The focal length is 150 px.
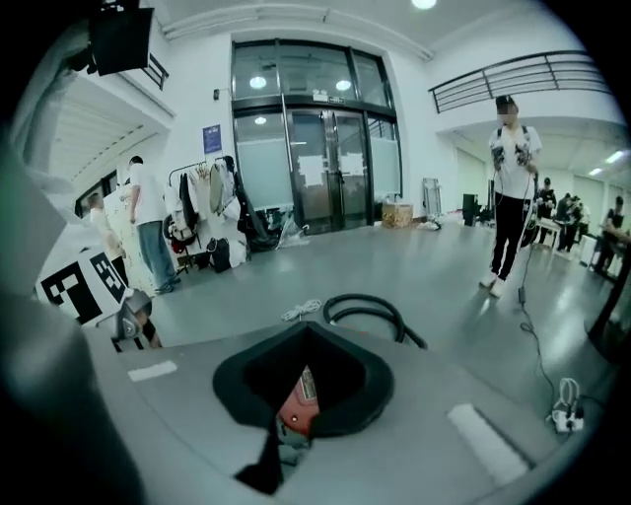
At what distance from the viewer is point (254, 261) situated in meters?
2.107

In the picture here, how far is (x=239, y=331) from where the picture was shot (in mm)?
920

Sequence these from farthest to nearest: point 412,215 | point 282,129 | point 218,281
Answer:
1. point 412,215
2. point 282,129
3. point 218,281

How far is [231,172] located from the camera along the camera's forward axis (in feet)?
6.311

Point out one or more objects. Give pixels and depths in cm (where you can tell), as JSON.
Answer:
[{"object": "power strip", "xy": [567, 419]}, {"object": "black hose", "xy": [367, 309], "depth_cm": 95.2}, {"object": "person", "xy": [513, 188]}]

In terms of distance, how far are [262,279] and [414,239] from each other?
2.441 meters

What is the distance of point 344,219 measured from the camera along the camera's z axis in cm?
318.1

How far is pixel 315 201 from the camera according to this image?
2933 mm

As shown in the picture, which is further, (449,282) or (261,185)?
(261,185)

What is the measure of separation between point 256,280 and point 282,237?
114.0 centimetres

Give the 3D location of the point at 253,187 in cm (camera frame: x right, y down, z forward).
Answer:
(-110.1, -114.0, 258.2)

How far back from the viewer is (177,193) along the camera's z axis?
183.1 cm

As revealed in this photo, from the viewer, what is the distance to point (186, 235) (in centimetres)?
188.0

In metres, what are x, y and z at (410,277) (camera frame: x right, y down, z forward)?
(0.956, 0.285, 1.280)

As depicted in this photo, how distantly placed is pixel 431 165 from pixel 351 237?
3.053m

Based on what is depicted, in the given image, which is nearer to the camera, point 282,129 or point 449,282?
point 449,282

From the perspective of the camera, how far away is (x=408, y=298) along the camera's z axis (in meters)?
1.029

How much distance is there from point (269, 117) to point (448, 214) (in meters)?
5.096
